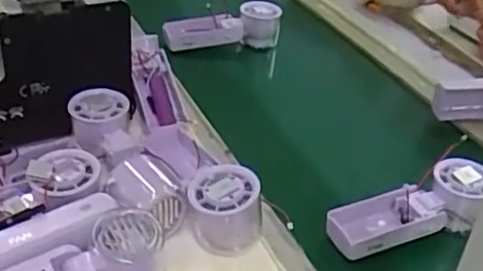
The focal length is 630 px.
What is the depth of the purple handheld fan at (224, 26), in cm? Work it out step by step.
Edges: (162, 27), (279, 24)
Physical span ≈ 17.5 cm
Apparent span = √((279 - 162)² + (27 - 24)²) = 117 px
Depth = focal length × physical span / apparent span = 630 × 17.5 / 117 = 94.2 cm
